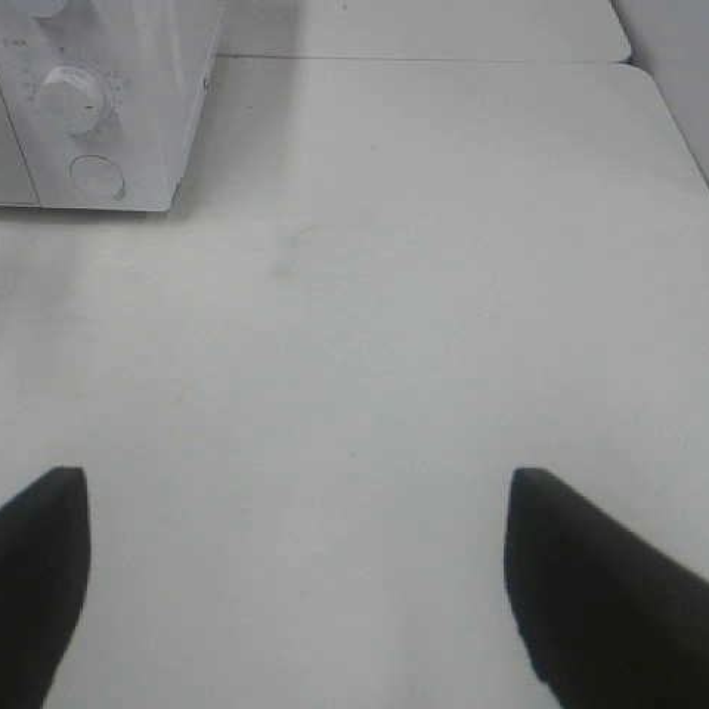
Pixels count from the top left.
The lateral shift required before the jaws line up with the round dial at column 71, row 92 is 127 millimeters to the left.
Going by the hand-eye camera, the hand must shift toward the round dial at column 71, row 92 up.
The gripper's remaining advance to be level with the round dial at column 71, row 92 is 361 millimeters.
